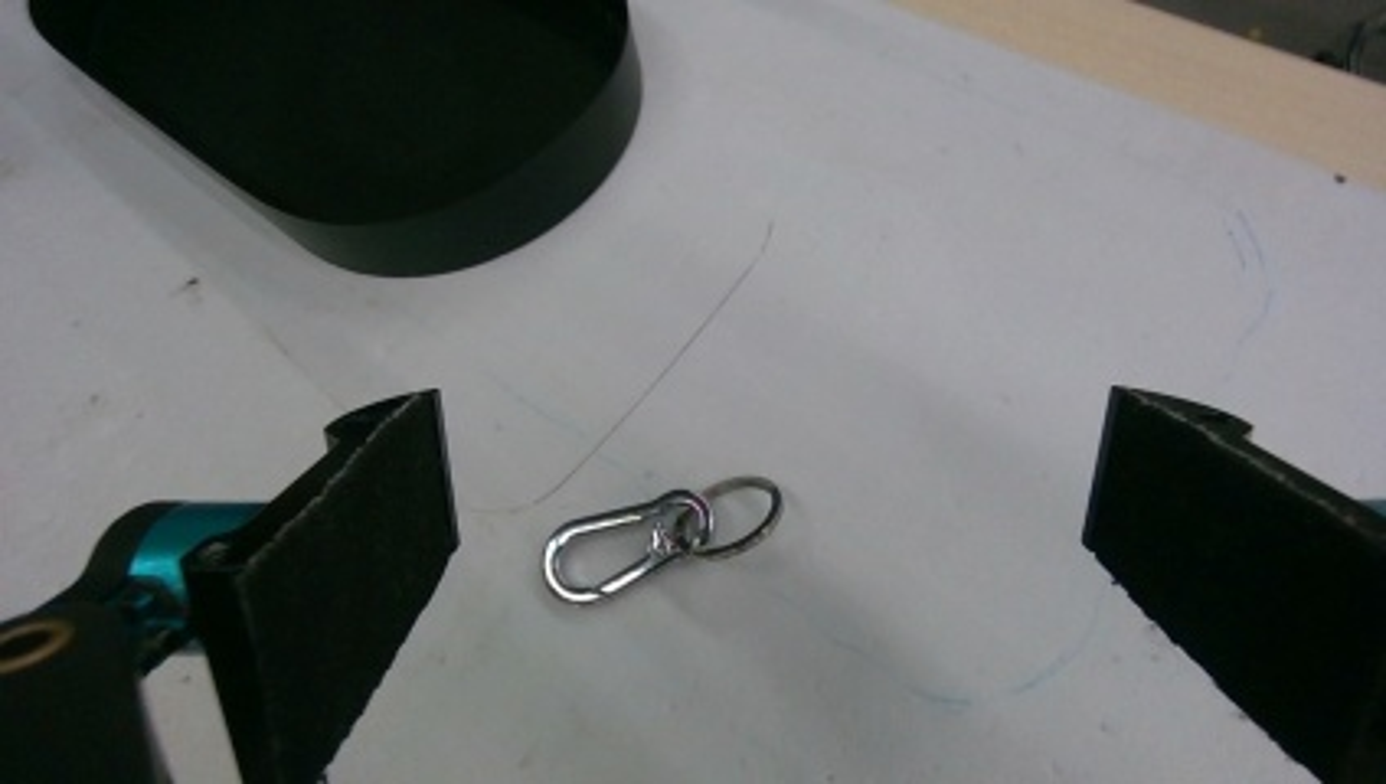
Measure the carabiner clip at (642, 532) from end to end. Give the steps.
Physical size ≈ 4.9 cm
Opposite edges: (547, 580), (705, 501)
Apparent size = sqrt((705 - 547)^2 + (580 - 501)^2) = 177 px
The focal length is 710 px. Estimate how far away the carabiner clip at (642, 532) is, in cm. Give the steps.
Distance from the camera = focal length * physical size / apparent size = 710 * 4.9 / 177 = 19.7 cm
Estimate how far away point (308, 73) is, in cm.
30.0
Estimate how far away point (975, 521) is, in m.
0.189
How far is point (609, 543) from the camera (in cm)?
19.8
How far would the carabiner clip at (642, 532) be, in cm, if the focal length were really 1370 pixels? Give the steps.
Distance from the camera = focal length * physical size / apparent size = 1370 * 4.9 / 177 = 37.9 cm
